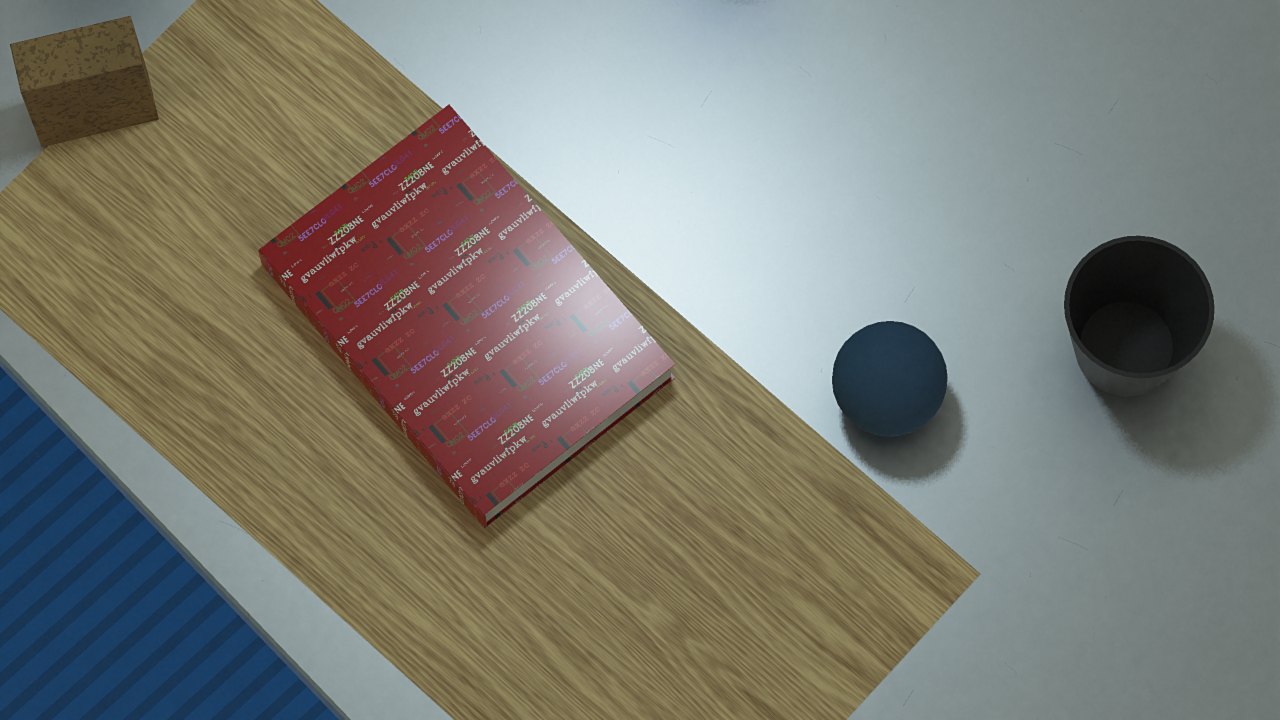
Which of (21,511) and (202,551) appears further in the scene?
(21,511)

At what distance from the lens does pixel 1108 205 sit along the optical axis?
258.5cm

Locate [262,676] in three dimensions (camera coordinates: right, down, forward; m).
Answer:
(-0.285, 0.239, 3.298)

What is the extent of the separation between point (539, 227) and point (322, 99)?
0.16 meters

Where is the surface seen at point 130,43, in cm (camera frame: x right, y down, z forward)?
(-29.5, -18.3, 252.1)

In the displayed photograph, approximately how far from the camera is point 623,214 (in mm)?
2585

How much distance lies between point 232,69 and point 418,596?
34.6 centimetres

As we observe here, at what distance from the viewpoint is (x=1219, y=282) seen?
2.57 metres

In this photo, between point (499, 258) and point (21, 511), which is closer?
point (499, 258)

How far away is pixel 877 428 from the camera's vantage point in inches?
98.52

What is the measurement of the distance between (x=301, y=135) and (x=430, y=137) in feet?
0.28

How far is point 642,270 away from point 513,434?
135 millimetres

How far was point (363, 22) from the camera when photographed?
8.606 feet

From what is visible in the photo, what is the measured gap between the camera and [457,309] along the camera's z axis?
8.329 ft

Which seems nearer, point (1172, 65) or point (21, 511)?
point (1172, 65)

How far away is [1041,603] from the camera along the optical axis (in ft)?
8.24

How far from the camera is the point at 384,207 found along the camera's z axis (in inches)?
100.71

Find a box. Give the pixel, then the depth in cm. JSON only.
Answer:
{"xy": [84, 81], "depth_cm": 252.1}

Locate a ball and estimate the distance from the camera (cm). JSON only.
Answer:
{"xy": [889, 378], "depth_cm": 248.4}
